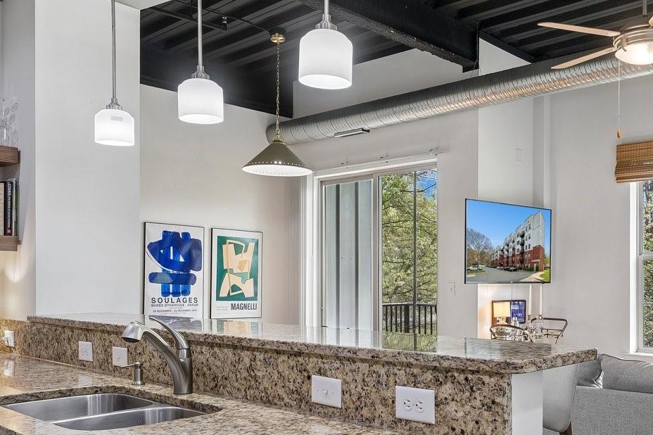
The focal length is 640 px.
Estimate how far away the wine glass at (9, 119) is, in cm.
317.0
